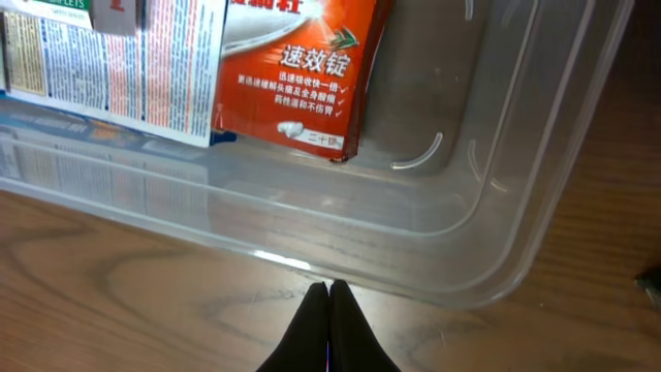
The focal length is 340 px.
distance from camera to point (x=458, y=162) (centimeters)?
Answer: 17.7 cm.
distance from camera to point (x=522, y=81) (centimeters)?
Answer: 16.1 cm.
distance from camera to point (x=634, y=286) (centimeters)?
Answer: 17.1 cm.
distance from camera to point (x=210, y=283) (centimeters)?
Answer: 23.4 cm.
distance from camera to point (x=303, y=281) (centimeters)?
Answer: 21.6 cm.
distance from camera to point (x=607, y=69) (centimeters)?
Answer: 15.2 cm.
